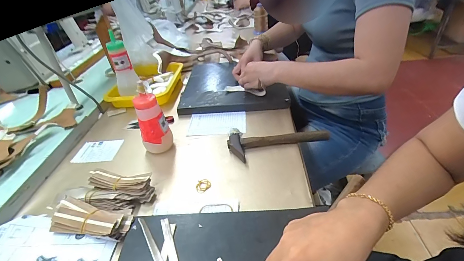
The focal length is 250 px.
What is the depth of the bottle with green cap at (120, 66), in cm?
70.3
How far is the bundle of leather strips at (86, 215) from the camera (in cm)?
40.7
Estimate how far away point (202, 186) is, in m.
0.464
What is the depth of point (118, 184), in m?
0.443
